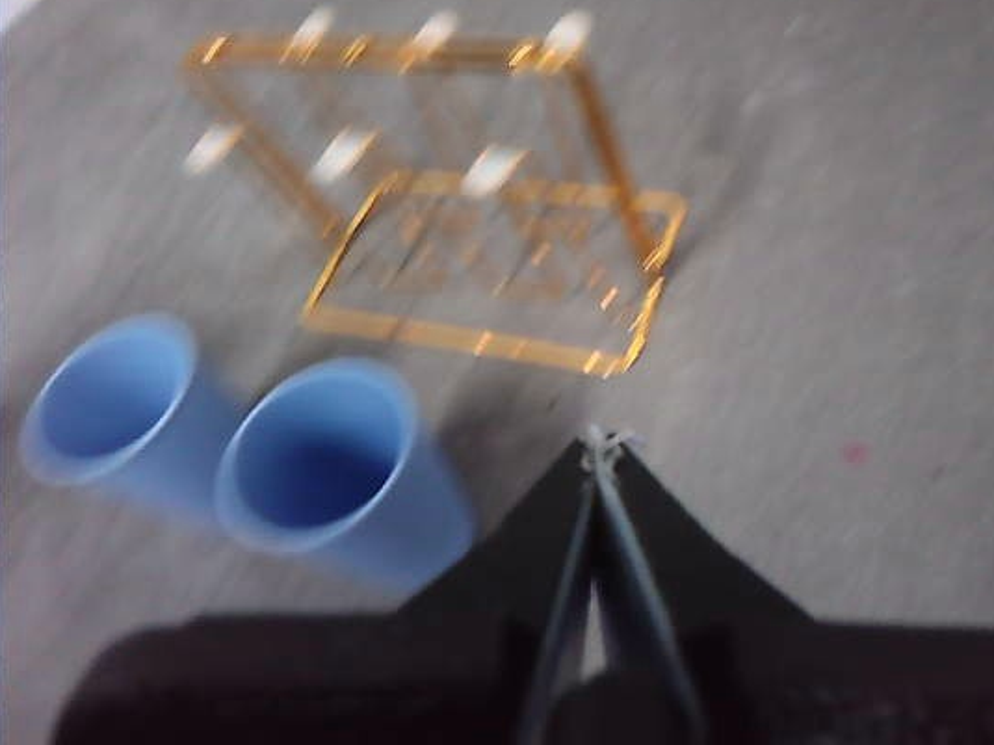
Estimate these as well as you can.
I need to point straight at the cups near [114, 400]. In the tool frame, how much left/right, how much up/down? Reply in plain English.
The gripper should go 25.3 cm left and 13.5 cm down.
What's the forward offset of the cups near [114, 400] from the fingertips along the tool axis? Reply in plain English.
It's 27.1 cm.
